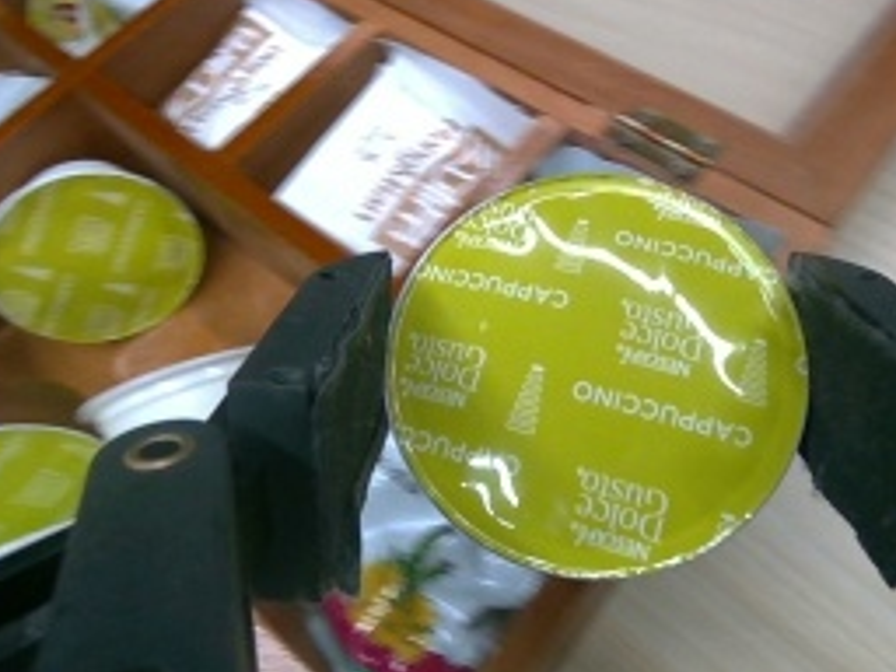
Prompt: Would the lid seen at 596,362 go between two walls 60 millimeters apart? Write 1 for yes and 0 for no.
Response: 1

